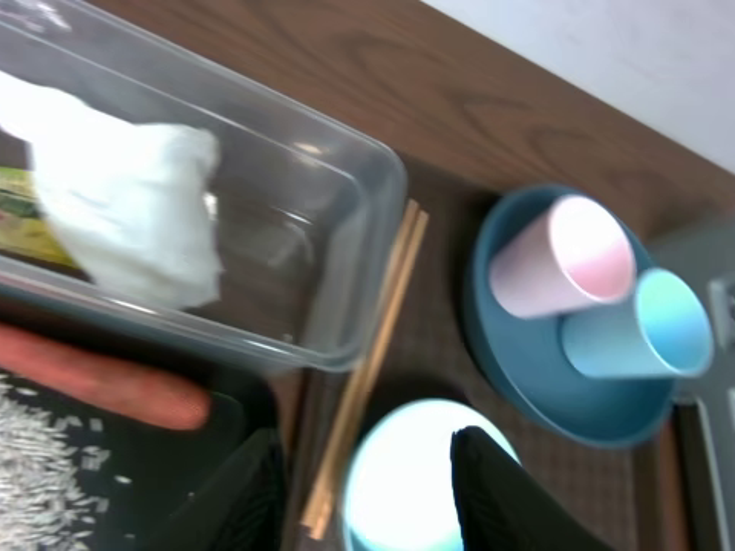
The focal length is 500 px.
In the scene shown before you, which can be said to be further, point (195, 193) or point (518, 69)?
point (518, 69)

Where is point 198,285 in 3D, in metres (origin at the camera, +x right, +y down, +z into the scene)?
(-0.099, 0.006, 0.292)

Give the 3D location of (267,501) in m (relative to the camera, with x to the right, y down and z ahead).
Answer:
(-0.016, 0.037, 0.080)

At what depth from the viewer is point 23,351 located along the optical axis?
246mm

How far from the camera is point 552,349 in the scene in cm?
40.7

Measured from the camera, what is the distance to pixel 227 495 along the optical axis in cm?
6.7

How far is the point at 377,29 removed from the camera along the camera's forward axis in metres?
0.455

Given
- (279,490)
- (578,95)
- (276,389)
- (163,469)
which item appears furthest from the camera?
(578,95)

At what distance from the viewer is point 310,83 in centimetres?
40.0

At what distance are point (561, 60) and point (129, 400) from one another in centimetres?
52.4

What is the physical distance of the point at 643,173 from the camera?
1.826 ft

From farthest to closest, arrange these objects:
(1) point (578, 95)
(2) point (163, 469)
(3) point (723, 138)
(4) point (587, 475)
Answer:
(3) point (723, 138) → (1) point (578, 95) → (4) point (587, 475) → (2) point (163, 469)

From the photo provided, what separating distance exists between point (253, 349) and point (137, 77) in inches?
6.27

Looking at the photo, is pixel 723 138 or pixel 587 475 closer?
pixel 587 475

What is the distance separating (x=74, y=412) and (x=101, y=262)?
0.081 metres

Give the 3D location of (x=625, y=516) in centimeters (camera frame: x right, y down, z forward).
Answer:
(20.2, 18.9, 38.5)

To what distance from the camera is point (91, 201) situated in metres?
0.276

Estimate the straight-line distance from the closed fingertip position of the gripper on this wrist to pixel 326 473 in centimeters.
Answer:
22.3

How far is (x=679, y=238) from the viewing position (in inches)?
18.81

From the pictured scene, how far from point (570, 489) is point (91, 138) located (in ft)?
1.323

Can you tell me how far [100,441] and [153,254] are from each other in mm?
103

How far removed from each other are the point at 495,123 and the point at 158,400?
0.386m

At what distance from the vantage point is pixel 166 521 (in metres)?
0.260

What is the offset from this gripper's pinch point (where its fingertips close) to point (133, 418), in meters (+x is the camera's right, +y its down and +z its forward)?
(-0.122, 0.041, 0.164)

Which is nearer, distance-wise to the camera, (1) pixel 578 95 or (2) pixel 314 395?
(2) pixel 314 395

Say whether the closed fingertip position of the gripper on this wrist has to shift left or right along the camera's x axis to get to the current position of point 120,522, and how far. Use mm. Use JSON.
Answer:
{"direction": "left", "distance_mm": 125}

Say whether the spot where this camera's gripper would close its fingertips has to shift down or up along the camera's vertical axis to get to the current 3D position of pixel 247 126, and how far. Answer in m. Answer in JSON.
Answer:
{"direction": "up", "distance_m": 0.118}
